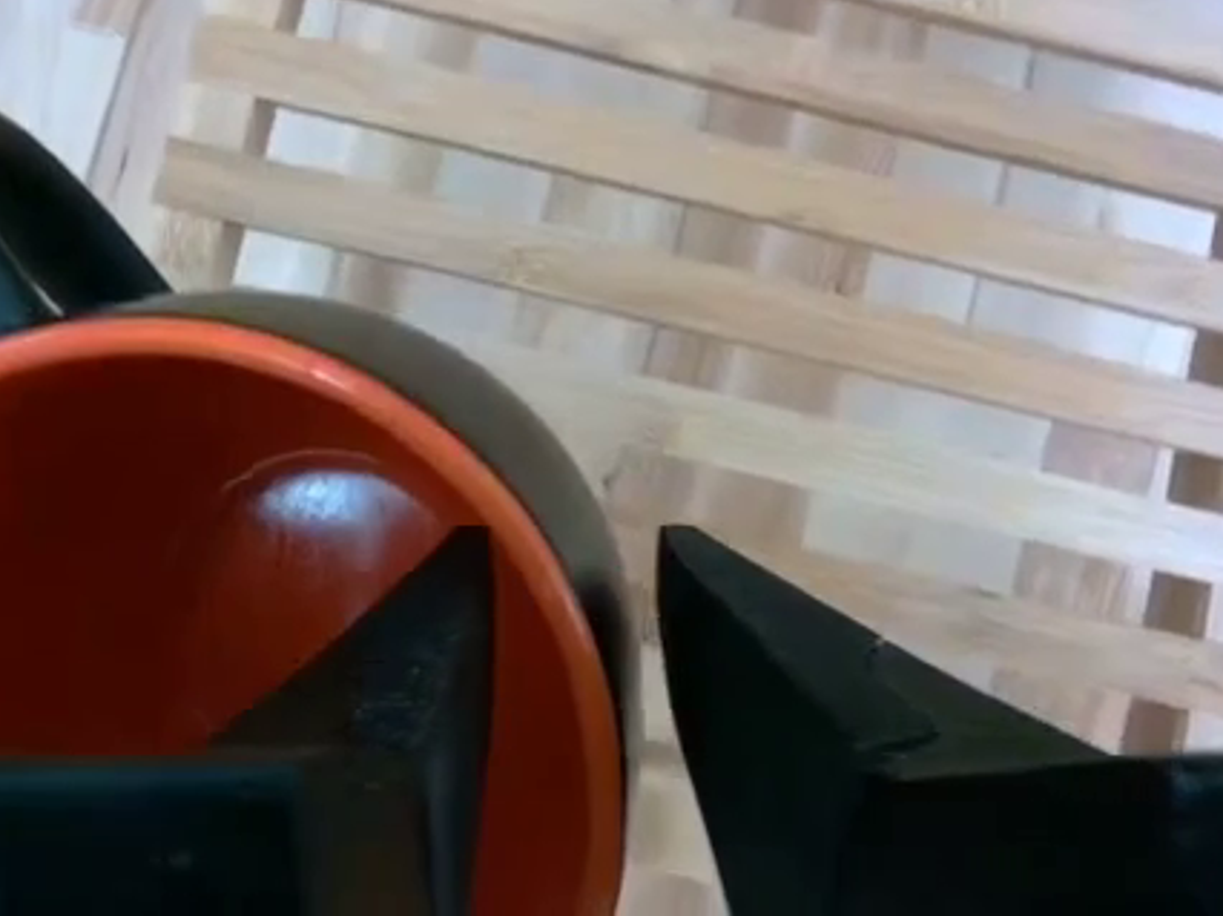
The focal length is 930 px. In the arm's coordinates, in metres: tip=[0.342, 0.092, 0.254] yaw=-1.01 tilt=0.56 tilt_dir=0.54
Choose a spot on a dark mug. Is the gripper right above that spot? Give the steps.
Dark mug: pixel (139, 572)
Spot straight below the gripper: (577, 570)
Error right in the image: about -0.064 m
Error up in the image: about 0.001 m
Image right, in the arm's axes = (cos(yaw), sin(yaw)) = (cos(-1.01), sin(-1.01)) = (0.532, -0.847)
Image up, in the arm's axes = (-sin(yaw), cos(yaw)) = (0.847, 0.532)
Move = error right * image right + error up * image up = -0.064 * (0.532, -0.847) + 0.001 * (0.847, 0.532) = (-0.033, 0.055) m
Goal = tip + move = (0.342, 0.092) + (-0.033, 0.055) = (0.309, 0.147) m
Length of the move = sqrt((-0.033)^2 + 0.055^2) = 0.064 m
Lined up (within 0.02 m)? 0.064 >= 0.02, so no
